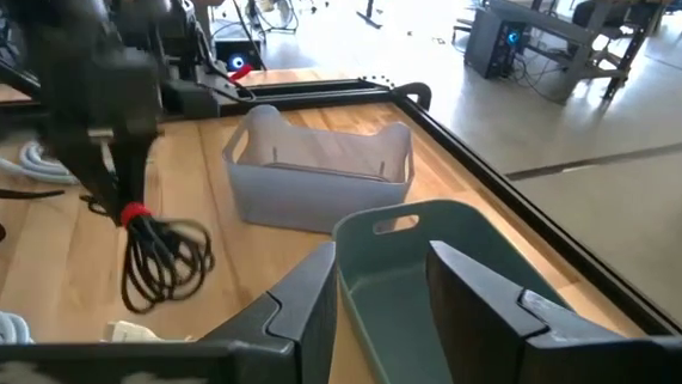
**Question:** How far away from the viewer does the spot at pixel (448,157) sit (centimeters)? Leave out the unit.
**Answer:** 58.6

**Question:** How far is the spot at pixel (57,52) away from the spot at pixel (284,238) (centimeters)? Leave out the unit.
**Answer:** 24.7

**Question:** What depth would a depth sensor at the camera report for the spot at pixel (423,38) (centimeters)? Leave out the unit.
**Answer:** 417.8

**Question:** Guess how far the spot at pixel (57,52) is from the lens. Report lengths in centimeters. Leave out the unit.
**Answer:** 25.7

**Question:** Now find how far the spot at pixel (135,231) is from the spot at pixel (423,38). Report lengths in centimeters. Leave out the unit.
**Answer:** 436.3

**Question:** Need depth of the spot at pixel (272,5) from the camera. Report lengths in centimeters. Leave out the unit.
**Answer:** 380.1

